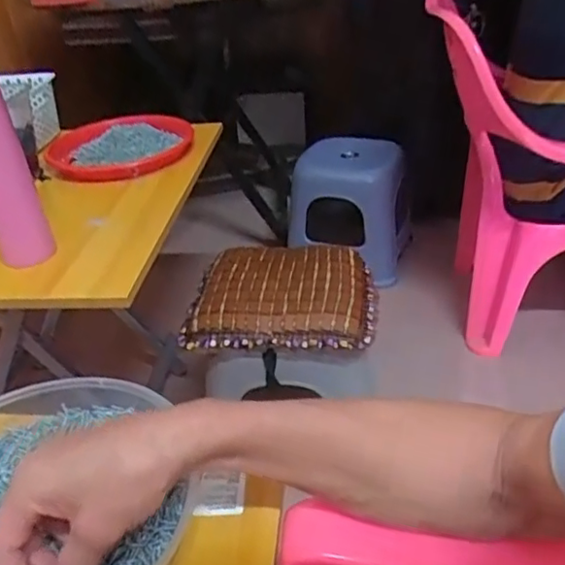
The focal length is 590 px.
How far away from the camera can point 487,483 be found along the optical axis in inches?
15.15

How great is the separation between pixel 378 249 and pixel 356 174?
23.4 centimetres

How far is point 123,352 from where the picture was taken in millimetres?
1341

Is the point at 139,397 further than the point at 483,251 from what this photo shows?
No

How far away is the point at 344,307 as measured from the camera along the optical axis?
92.5 centimetres

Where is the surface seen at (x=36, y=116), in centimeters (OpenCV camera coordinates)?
(-47.6, -32.2, 114.1)

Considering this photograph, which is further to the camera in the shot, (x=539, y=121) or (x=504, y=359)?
(x=504, y=359)

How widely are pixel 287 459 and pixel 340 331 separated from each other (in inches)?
20.31

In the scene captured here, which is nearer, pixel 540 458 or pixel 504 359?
pixel 540 458

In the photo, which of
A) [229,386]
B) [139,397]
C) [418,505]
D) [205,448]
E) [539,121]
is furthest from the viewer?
[539,121]

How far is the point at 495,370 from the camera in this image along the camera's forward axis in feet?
4.377

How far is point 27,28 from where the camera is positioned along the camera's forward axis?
1691 millimetres

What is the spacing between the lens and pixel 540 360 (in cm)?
132.1

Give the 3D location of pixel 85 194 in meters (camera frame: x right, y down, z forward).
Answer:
(-0.335, -0.150, 1.004)

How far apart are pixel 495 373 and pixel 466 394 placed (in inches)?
3.22

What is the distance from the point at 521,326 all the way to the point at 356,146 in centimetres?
63.1

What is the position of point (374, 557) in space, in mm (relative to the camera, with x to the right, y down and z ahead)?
(61, 184, 394)

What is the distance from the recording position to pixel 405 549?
39.9cm

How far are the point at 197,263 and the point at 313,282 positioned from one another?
747 mm

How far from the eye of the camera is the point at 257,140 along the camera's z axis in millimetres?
2056

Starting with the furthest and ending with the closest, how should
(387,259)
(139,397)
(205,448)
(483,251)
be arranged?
(387,259) → (483,251) → (139,397) → (205,448)

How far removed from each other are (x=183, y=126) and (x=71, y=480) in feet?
2.883

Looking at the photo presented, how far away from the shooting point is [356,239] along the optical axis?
1.608 meters
